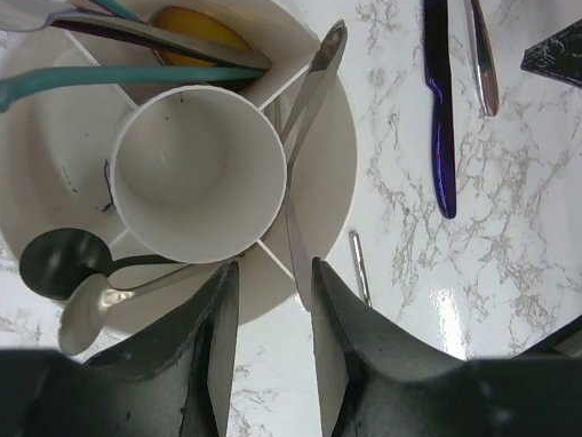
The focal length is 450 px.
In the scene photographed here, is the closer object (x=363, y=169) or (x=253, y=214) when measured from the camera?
(x=253, y=214)

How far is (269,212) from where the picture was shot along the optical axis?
169 millimetres

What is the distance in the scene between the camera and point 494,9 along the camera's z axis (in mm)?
322

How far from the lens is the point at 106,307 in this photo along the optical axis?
17.1cm

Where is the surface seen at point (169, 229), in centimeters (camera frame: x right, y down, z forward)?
(-4.8, 0.4, 17.6)

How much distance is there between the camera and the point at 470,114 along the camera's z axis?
0.335 m

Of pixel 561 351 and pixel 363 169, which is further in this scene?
pixel 561 351

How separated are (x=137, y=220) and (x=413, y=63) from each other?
23.0cm

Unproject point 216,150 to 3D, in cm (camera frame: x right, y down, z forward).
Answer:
(-4.2, -3.8, 24.9)

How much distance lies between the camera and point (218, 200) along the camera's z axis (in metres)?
0.219

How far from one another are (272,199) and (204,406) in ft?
0.325

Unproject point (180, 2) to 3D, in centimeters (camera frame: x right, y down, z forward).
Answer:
(-4.7, -9.2, 18.8)

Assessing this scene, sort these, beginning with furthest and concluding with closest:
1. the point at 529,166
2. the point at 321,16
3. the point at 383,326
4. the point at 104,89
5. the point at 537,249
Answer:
the point at 537,249 → the point at 529,166 → the point at 321,16 → the point at 104,89 → the point at 383,326

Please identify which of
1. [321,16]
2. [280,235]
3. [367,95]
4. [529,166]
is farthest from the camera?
[529,166]

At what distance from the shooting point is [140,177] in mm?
243

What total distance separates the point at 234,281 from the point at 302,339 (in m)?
0.210

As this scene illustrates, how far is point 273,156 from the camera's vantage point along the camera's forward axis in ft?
0.547

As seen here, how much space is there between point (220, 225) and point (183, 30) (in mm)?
91

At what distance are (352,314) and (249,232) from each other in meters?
0.079

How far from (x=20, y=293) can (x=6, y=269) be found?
16mm

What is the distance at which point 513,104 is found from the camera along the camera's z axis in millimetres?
347

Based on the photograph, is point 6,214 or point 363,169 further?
point 363,169

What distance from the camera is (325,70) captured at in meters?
0.191
